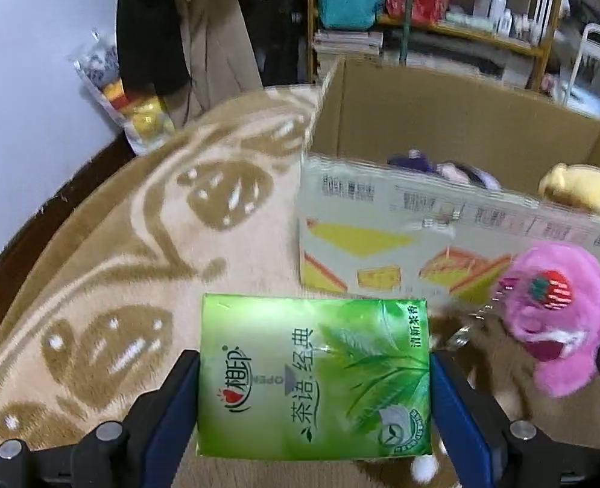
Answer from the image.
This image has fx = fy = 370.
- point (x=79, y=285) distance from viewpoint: 277 millimetres
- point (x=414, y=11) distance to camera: 826 millimetres
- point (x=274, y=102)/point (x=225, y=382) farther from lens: Point (x=274, y=102)
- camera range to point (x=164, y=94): 931 millimetres
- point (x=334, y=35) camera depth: 921 millimetres
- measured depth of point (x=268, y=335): 110 millimetres
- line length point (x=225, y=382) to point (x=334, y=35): 1033 millimetres
